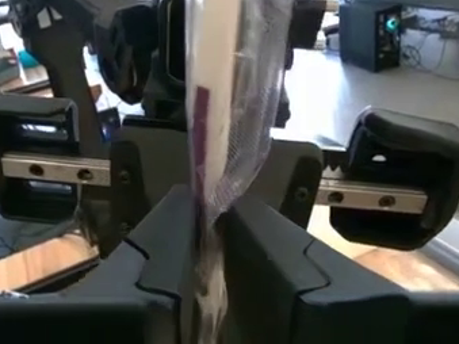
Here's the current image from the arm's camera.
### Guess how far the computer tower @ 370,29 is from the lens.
about 10.7 feet

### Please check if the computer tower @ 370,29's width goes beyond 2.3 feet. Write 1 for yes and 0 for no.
0

